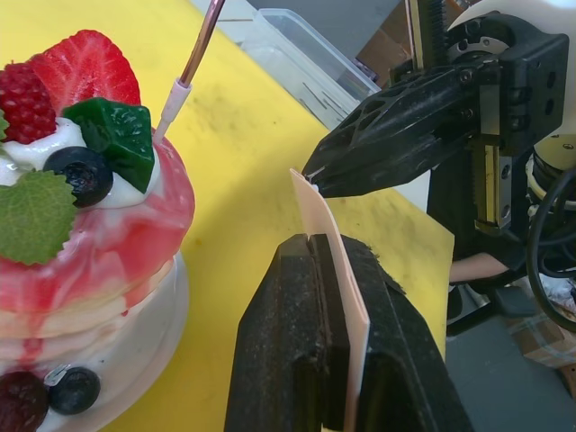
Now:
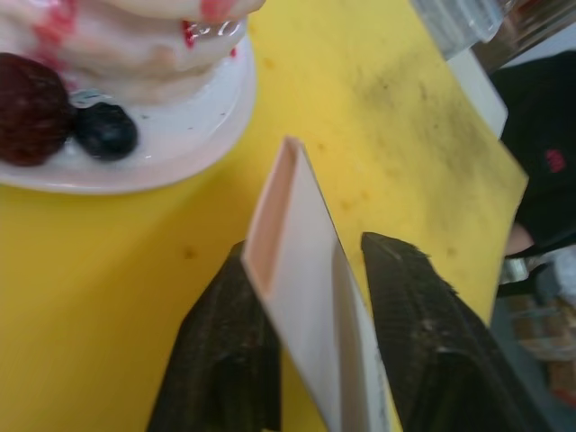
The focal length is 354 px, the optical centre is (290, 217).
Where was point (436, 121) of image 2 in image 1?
[357, 224]
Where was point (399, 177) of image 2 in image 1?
hidden
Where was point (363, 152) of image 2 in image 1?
hidden
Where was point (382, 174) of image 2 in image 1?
hidden
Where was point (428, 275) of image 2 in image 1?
on the gripper
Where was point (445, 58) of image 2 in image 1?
hidden
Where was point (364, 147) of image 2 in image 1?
hidden
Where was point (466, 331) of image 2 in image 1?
on the gripper
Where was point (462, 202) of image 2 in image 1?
hidden
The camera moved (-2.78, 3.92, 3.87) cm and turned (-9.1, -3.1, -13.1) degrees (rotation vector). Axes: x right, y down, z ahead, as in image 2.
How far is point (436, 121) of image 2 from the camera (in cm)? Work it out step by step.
Same point in image 1: (357, 224)
Lens distortion: small
Corrected for the turn = (357, 224) rotated by (9.1, 3.1, 13.1) degrees = (380, 185)
Shift in y = 185 - 121 = 64 px
Pixels from centre = 185 - 217 = -32 px
Depth = (focal length × move down - pixels from centre × move ahead) / shift = (354 × 3.92 - (-32) × 3.87) / 64 = (1387.68 - (-123.84)) / 64 = 1511.52 / 64 = 23.6 cm
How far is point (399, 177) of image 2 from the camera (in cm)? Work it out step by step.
Same point in image 1: hidden, so can't triangulate
Estimated depth ≈ 17.6 cm
